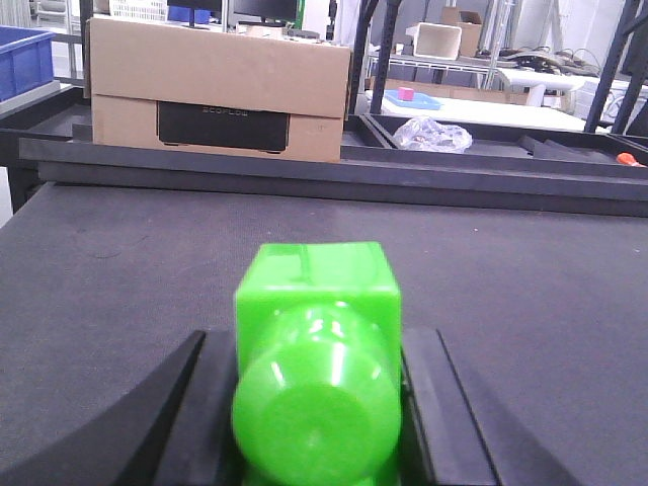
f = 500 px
Measured point to point, the belt seen at 527,285 and the bright green block seen at 316,305 are 75.7 cm apart.
The distance between the lens and the spot at 329,236 is 83.0 cm.
Looking through the camera, the bright green block seen at 316,305 is about 8.9 cm away.
The spot at 238,88 and the belt seen at 527,285 differ in depth, and the closer of them is the belt seen at 527,285.
Measured from the camera, the spot at 177,201 is 88.3 cm away.
